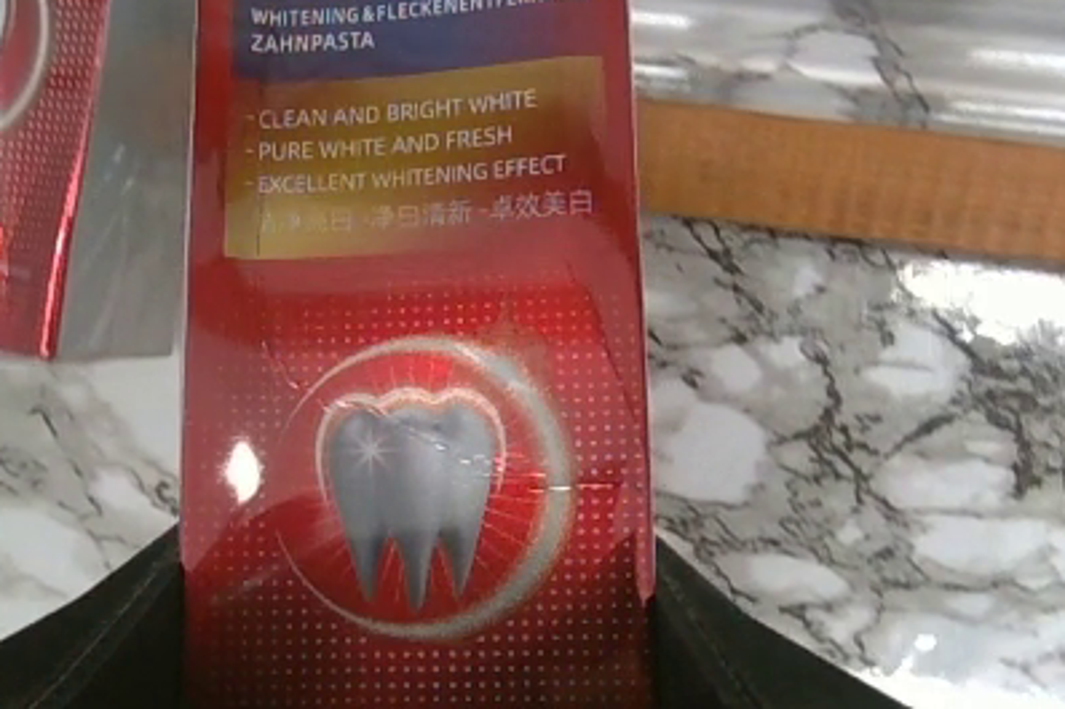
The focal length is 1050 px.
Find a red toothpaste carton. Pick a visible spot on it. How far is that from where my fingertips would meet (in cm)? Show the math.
Where the fingertips would meet: pixel (435, 554), depth ≈ 14.9 cm
Red toothpaste carton: pixel (416, 501), depth ≈ 12.1 cm
Forward = object depth - fingertip depth = 12.1 - 14.9 = -2.8 cm
Right of the fingertips ≈ -0.1 cm
Down from the fingertips ≈ -1.0 cm
Total distance = √(forward² + right² + down²) = √((-2.8)² + (-0.1)² + (-1.0)²) = 3.0 cm
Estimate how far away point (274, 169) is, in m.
0.129
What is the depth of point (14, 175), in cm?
16.0
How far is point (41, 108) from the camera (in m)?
0.159
